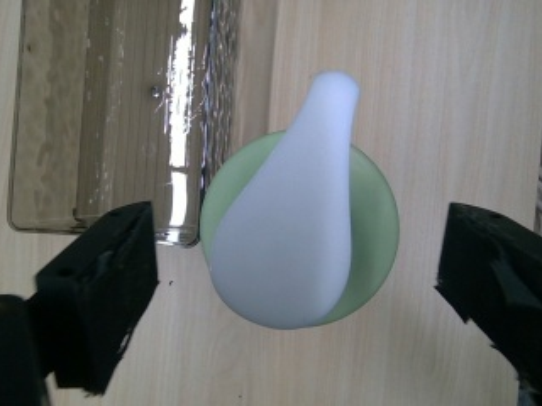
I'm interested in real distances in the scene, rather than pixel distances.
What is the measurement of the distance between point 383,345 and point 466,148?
18.4cm

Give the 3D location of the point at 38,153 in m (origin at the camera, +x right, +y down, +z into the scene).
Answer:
(-0.194, -0.042, 0.299)

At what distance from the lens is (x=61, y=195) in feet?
1.085

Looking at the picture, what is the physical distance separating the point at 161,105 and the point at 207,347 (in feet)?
0.752

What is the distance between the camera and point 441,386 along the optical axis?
31.4 centimetres

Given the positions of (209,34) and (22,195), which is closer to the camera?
(22,195)

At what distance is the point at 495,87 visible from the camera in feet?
1.011

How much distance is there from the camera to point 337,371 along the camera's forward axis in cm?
32.3

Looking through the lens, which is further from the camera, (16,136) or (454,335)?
(454,335)

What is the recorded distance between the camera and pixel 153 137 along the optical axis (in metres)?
0.341

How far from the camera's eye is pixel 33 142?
29.3 cm

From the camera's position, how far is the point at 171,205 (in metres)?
0.339

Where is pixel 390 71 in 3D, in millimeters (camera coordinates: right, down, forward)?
(103, -114, 318)

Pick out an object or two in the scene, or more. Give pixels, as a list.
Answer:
- clear bin (102,109)

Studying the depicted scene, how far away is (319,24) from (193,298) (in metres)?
0.273

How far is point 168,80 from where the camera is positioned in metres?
0.340

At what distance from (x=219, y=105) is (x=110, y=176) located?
4.88 inches

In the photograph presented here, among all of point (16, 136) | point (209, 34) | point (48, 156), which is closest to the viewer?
point (16, 136)
